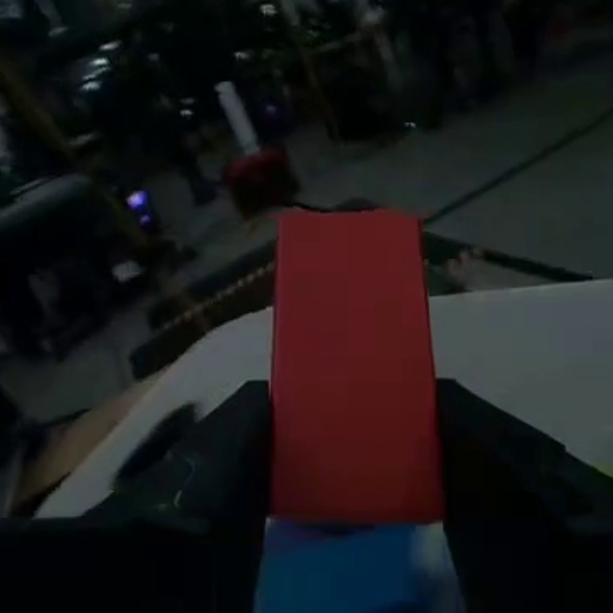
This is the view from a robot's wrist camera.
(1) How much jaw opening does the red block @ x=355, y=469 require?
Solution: Roughly 2.8cm
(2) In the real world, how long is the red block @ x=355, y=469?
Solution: Roughly 5.7cm
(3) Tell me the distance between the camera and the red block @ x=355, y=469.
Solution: Roughly 8.7cm
